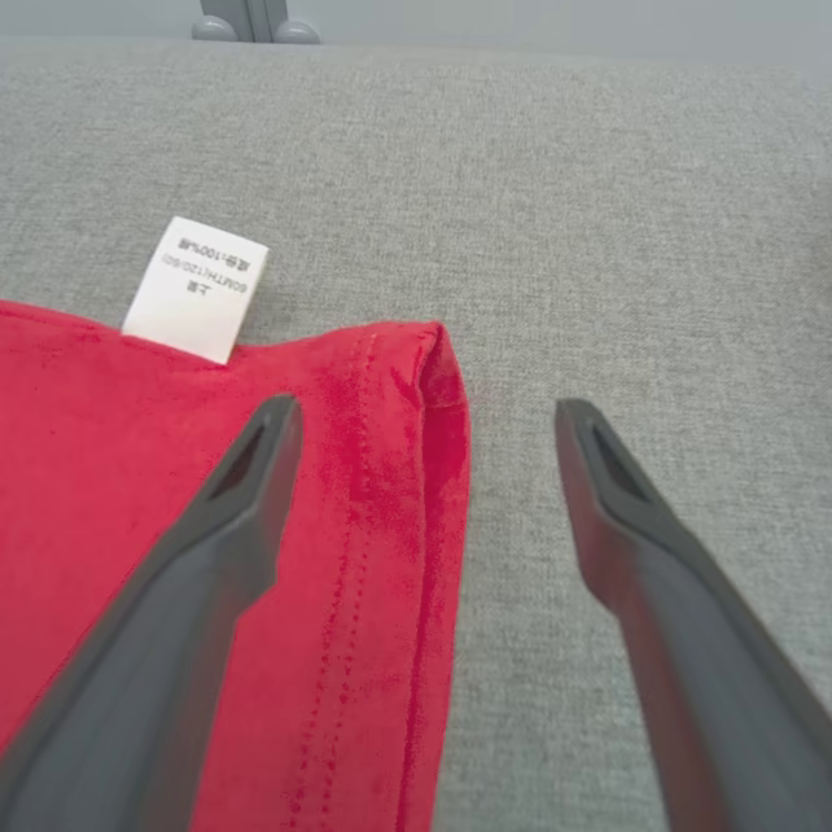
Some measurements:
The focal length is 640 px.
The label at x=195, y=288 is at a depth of 15.7 cm.
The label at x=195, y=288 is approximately 2.6 cm in width.
